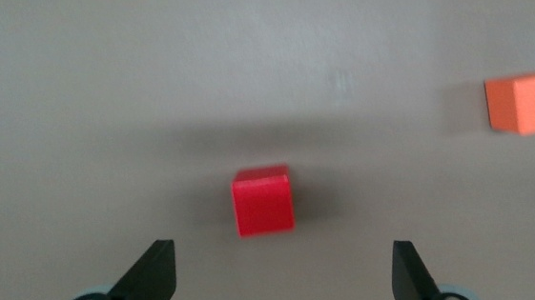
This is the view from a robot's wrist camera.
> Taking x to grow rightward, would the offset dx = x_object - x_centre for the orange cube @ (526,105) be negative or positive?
positive
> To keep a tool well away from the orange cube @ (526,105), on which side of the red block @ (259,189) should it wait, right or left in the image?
left
